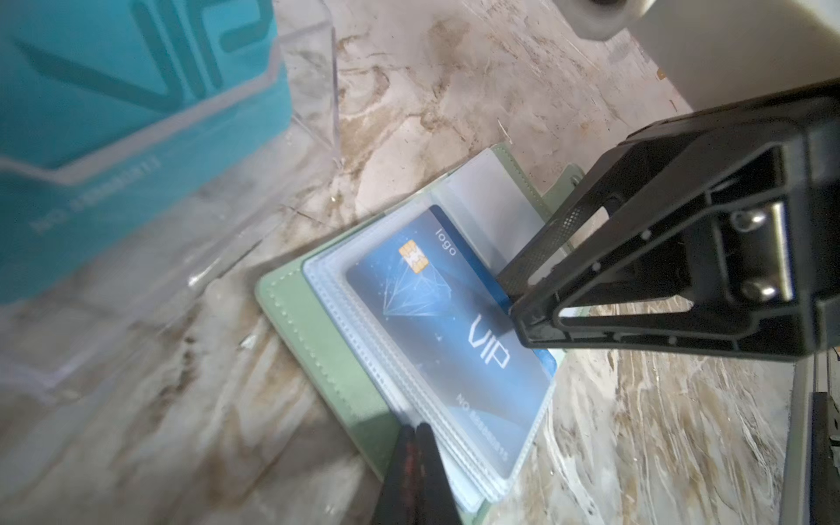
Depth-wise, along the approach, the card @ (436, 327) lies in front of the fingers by 1.0 in.
